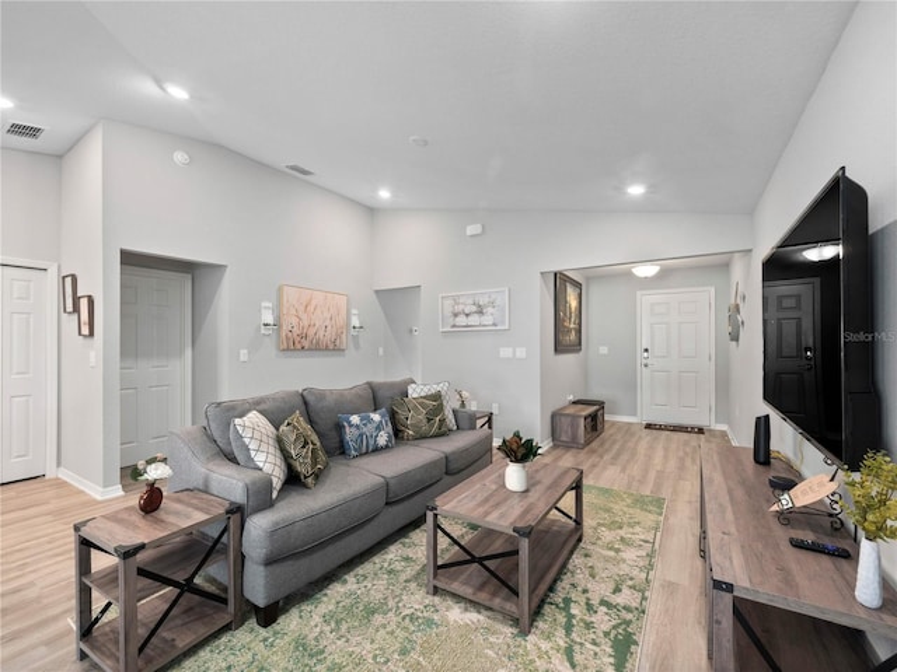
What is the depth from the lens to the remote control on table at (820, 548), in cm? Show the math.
Edges: (789, 540), (851, 554)
True size parallel to the image plane ~ 20.9 cm
Size in the image = sqrt((851 - 789)**2 + (554 - 540)**2) = 64 px
Focal length ~ 420 px
Distance from the camera = focal length * true size / size in the image = 420 * 20.9 / 64 = 137.2 cm
